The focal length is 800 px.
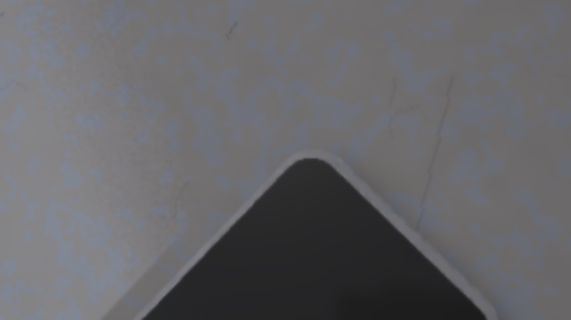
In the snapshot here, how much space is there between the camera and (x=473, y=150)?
20.8 cm

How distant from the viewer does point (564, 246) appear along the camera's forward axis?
205mm

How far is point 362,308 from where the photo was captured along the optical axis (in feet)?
0.682

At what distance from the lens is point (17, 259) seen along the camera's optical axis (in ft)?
0.783

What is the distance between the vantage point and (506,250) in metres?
0.208

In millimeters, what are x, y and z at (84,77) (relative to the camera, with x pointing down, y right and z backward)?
(-24, -59, -231)

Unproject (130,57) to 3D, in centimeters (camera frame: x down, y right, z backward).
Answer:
(-3.0, -4.5, -22.7)

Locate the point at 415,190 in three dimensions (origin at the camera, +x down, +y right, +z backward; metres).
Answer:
(0.008, 0.033, -0.212)

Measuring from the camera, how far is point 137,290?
23.0 cm

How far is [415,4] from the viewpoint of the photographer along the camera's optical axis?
0.210m

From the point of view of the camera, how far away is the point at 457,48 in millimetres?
208

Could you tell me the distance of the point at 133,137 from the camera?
228 millimetres
